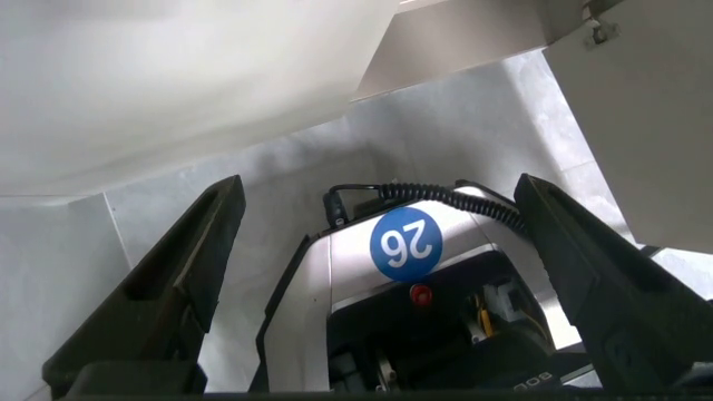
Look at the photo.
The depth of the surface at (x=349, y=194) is 492 millimetres.
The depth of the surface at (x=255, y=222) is 647 millimetres.
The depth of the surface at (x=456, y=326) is 500 millimetres.
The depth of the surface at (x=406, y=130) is 689 millimetres.
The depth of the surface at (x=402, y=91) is 674 millimetres.
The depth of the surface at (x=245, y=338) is 681 millimetres.
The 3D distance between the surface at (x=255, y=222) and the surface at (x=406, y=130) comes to 327 millimetres.
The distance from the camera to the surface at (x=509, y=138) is 744 millimetres.
